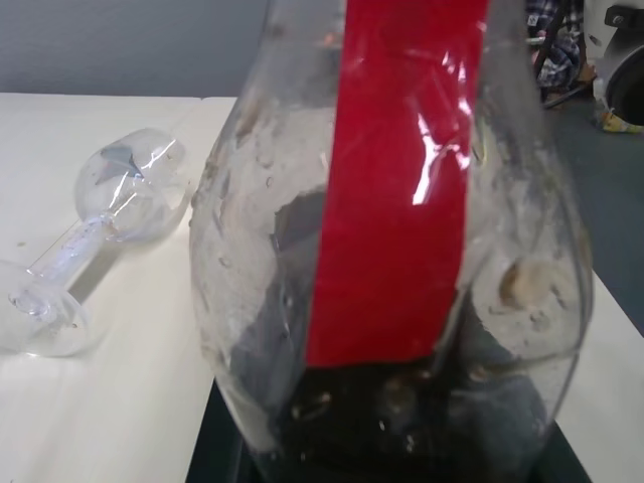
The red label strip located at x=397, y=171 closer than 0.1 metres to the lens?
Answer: Yes.
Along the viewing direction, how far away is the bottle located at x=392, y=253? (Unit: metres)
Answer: 0.062 metres.
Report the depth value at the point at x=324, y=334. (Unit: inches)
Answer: 2.5 inches.
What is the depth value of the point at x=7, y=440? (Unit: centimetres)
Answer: 17.9 centimetres.
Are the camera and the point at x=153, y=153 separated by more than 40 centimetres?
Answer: No.
